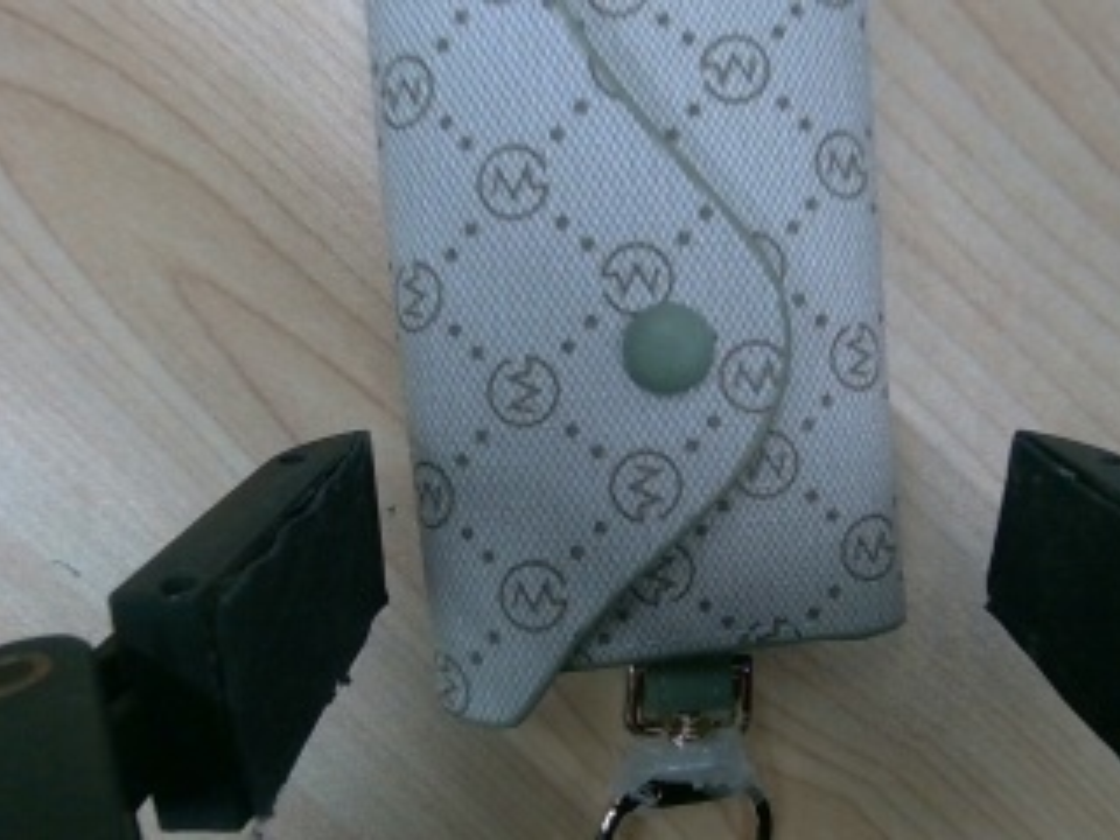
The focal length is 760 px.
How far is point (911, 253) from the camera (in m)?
0.114
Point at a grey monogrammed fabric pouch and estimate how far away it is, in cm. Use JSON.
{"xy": [624, 138], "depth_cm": 8.4}
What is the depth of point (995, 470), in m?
0.116
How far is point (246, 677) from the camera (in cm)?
6.3
